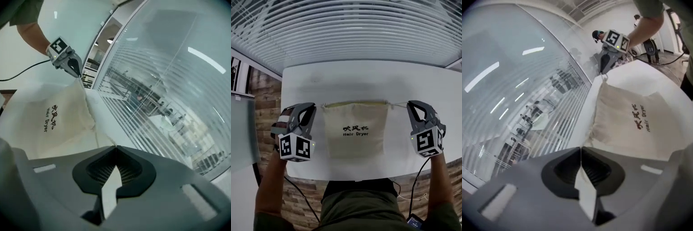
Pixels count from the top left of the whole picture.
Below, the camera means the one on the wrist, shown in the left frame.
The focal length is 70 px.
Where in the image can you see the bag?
(58,121)

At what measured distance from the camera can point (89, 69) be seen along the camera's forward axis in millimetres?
1586

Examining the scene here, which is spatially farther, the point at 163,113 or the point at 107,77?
the point at 107,77

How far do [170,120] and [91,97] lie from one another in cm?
52.0

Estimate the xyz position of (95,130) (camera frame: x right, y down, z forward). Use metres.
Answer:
(-0.089, 0.067, 0.301)

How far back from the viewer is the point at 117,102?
0.49m

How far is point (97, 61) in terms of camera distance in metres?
1.52

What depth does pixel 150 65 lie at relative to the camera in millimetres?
308

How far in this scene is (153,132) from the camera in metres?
0.32

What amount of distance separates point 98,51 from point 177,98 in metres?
2.03

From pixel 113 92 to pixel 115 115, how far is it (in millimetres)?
190

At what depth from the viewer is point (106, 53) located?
0.55m

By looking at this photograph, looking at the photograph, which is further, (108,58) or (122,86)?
(108,58)

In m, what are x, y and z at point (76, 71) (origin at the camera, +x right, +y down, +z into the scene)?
(-0.176, -0.196, 0.256)

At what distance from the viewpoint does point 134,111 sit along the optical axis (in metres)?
0.40

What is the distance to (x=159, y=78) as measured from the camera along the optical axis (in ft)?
0.94

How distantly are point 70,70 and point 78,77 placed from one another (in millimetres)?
46
